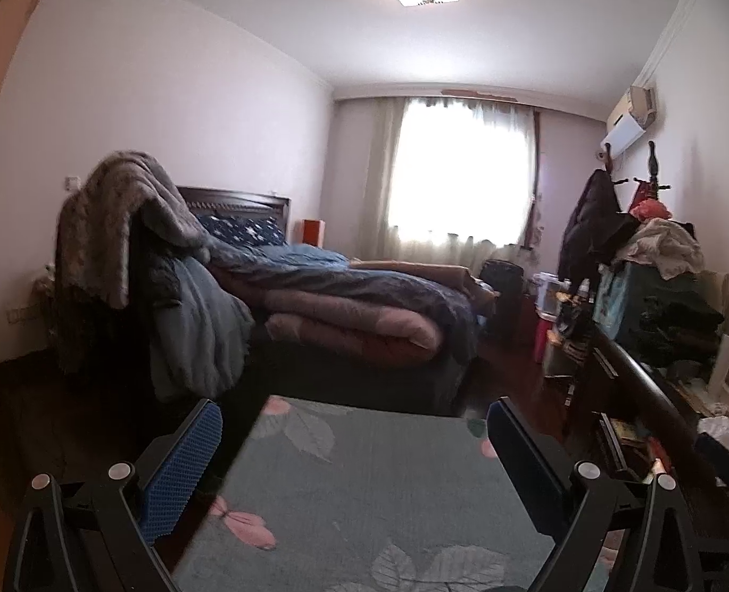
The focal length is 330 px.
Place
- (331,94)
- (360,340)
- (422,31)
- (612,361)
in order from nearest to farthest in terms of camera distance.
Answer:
(360,340), (612,361), (422,31), (331,94)

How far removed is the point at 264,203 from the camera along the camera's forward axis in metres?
2.993

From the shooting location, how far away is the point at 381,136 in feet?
11.401

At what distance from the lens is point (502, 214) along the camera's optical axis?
10.166 ft

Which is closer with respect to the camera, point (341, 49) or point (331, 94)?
point (341, 49)

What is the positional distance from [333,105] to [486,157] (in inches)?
78.83

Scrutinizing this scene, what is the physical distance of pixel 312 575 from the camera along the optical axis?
11.00 inches

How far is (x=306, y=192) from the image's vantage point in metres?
3.588

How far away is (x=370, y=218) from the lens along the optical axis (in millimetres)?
3661

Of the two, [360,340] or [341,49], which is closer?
[360,340]

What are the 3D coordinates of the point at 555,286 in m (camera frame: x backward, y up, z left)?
(-2.357, 0.091, -1.572)

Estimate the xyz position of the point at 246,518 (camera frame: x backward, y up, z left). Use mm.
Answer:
(-349, -305, 160)

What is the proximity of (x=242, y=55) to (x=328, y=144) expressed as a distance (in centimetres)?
170.5

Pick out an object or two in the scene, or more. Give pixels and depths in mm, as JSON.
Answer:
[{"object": "chair", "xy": [134, 262], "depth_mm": 617}, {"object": "bed", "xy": [347, 310], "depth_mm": 954}]

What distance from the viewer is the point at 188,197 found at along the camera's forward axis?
2157 mm

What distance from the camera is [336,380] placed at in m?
0.966

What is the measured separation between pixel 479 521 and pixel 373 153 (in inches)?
146.78

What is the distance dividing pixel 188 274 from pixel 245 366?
15.71 inches
